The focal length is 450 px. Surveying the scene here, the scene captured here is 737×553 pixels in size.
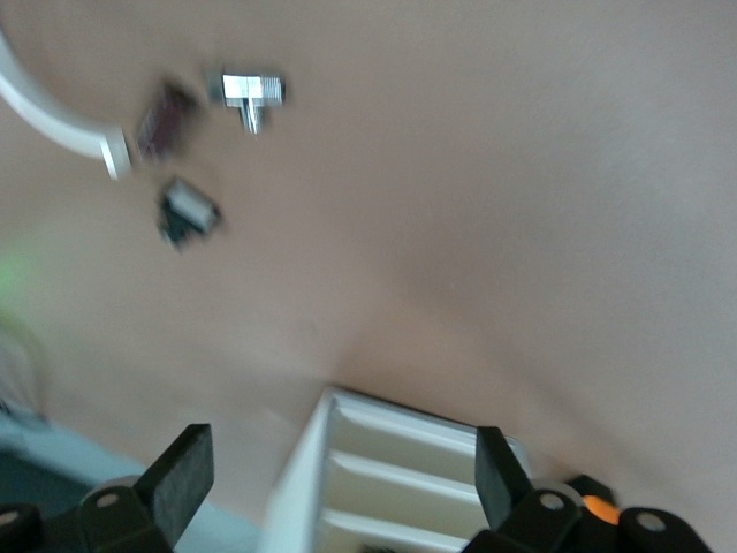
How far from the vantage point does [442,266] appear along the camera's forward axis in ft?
1.46

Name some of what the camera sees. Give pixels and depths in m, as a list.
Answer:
- cabinet [390, 471]: 0.530 m

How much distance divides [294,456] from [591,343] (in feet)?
1.53

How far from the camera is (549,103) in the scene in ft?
1.11

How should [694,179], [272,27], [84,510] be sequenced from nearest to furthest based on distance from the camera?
[84,510] < [272,27] < [694,179]

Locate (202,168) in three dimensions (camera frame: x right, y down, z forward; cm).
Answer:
(-15.2, -10.0, 39.6)

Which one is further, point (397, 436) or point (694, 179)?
point (397, 436)

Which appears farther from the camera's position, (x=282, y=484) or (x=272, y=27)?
(x=282, y=484)

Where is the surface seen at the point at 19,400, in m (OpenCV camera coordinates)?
(-0.527, 0.178, 0.661)

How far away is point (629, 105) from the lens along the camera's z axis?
0.34 meters

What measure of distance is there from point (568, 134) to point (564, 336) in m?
0.23

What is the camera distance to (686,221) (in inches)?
15.45

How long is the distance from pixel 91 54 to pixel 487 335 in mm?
449

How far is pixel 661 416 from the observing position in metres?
0.57

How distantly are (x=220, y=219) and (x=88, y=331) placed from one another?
0.27m

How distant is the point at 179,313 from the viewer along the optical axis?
51.7cm

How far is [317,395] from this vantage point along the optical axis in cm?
59.5

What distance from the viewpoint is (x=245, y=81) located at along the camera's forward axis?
1.088 feet
